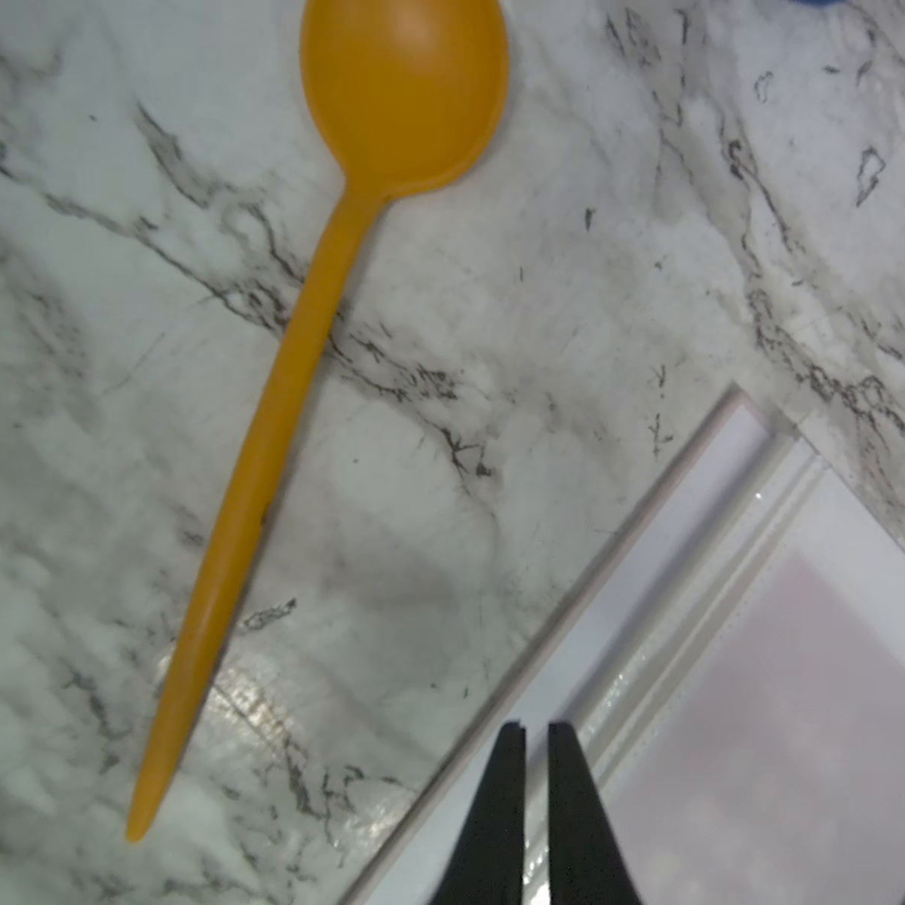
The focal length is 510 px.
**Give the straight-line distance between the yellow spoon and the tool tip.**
The yellow spoon sits 12.8cm from the gripper's fingertips.

